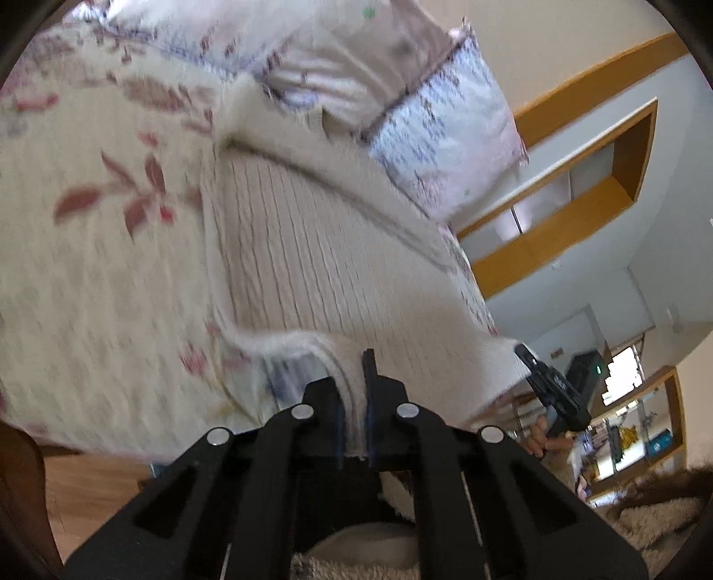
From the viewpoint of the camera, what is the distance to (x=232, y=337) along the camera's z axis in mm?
131

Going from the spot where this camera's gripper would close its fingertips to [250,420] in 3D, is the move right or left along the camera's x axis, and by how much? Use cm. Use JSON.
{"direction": "left", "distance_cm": 5.2}

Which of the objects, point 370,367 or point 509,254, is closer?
point 370,367

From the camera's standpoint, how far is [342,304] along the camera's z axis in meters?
0.213

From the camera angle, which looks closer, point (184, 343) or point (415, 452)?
point (415, 452)

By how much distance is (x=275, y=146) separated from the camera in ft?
0.795

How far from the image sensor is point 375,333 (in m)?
0.225

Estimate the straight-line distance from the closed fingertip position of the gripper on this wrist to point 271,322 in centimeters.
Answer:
6.0

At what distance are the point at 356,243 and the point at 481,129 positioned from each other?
509mm

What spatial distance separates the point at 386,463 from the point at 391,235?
343 millimetres

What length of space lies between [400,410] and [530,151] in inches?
40.12

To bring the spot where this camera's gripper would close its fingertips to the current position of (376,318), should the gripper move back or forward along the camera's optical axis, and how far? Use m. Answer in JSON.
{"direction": "forward", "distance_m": 0.106}

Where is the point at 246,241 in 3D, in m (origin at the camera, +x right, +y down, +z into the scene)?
(-0.072, -0.034, 0.172)

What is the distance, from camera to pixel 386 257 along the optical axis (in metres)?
0.324

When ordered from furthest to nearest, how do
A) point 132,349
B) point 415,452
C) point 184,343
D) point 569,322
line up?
point 569,322 > point 184,343 > point 132,349 > point 415,452

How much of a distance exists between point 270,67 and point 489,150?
54.9cm

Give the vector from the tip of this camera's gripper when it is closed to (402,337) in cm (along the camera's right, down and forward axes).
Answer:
(4.5, 0.8, 12.2)

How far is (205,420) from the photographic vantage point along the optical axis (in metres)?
0.101

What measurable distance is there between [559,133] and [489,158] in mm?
468

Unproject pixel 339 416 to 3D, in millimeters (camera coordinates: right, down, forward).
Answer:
(-5, 41, 85)

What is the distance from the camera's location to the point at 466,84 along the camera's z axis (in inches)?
17.17

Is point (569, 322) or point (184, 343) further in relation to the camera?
point (569, 322)

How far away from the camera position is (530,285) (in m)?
2.388

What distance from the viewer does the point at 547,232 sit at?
1637mm

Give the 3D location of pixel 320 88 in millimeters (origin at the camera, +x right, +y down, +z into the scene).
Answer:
(-53, -314, 336)

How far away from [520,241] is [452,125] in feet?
5.362

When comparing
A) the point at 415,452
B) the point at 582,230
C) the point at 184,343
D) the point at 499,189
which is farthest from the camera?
the point at 582,230
